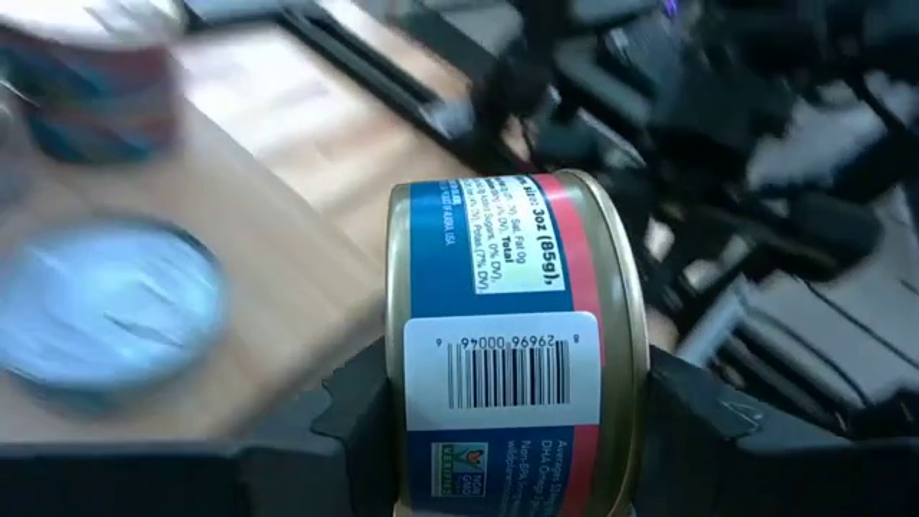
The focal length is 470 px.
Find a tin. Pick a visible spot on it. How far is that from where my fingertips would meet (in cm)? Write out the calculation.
Where the fingertips would meet: at (506, 344), depth ≈ 11.0 cm
Tin: at (519, 335), depth ≈ 7.7 cm
Forward = object depth − fingertip depth = 7.7 − 11.0 = -3.3 cm
Right of the fingertips ≈ -0.1 cm
Down from the fingertips ≈ -0.7 cm
Distance = √(forward² + right² + down²) = √((-3.3)² + (-0.1)² + (-0.7)²) = 3.4 cm
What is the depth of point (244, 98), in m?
0.577
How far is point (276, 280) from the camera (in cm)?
25.2
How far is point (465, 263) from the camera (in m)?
0.082
